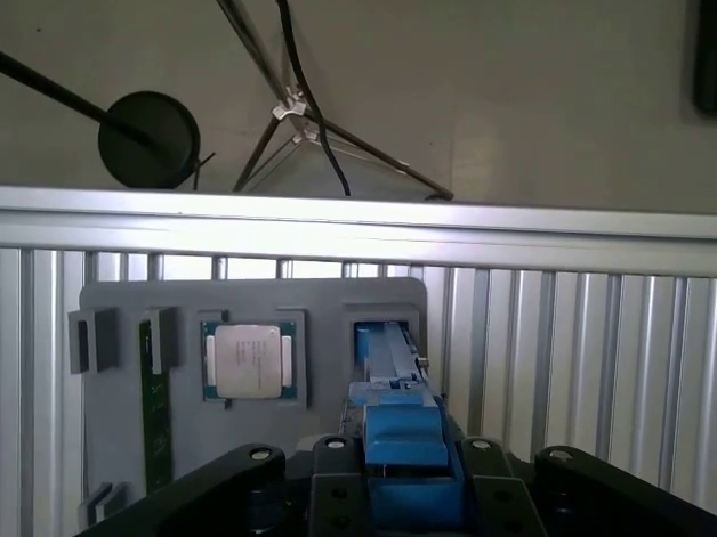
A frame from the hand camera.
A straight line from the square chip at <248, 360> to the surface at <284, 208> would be 9.2 cm long.
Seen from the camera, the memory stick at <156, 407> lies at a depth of 25.2 cm.
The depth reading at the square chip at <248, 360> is 25.0 cm.
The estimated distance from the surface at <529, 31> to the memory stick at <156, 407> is 115.2 cm.
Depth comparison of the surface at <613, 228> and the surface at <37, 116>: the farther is the surface at <37, 116>.
